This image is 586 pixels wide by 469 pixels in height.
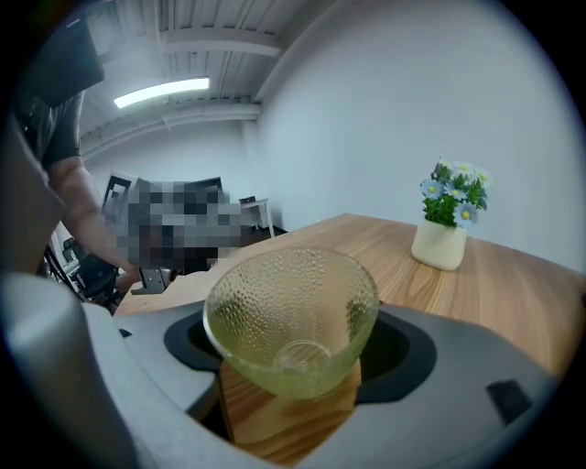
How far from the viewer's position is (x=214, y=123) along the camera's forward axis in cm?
194.2

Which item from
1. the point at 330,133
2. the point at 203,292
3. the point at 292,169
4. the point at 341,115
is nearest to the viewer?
the point at 203,292

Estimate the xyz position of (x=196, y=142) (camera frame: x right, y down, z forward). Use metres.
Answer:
(-1.707, -1.588, 1.909)

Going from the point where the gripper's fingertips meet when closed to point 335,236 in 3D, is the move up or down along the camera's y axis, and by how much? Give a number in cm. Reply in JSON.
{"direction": "up", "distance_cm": 4.1}

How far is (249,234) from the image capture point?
2.694 metres

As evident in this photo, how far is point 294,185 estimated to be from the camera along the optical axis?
1717 millimetres

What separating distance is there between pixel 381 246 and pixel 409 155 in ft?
2.526

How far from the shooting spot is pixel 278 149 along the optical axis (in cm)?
173.2

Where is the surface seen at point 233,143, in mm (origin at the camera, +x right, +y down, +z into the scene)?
(-1108, -1667, 2234)

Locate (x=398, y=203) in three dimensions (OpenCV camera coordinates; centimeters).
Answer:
(69.9, -18.8, 78.1)

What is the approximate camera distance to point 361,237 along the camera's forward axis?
1.063 feet

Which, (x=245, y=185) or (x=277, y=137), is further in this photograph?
(x=245, y=185)

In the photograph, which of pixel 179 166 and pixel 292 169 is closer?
pixel 292 169

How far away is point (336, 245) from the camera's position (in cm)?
30.9

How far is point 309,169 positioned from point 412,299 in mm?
1466

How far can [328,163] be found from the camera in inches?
46.11

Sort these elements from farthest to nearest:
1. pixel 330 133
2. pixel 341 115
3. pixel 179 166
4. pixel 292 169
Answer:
1. pixel 179 166
2. pixel 292 169
3. pixel 330 133
4. pixel 341 115

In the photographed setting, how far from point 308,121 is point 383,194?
3.287 feet

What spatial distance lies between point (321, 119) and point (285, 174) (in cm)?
88.1

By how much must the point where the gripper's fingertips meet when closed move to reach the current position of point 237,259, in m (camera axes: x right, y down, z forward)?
(-0.130, 0.015, 0.220)

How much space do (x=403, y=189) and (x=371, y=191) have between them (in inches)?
9.46

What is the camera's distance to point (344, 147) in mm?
970

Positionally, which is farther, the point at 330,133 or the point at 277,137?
the point at 277,137

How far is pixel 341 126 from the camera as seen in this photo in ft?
2.980

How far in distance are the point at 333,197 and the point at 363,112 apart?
0.748 meters

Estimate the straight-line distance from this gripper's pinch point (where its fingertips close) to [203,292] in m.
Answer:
0.200

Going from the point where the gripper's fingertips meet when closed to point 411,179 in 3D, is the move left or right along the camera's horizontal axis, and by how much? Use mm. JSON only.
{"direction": "right", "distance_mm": 714}
